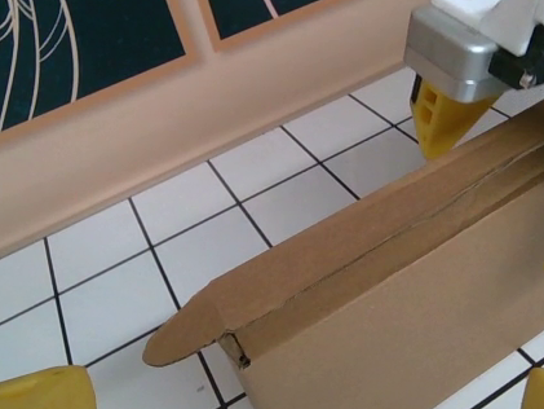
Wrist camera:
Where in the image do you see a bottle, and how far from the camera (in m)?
bottle not visible
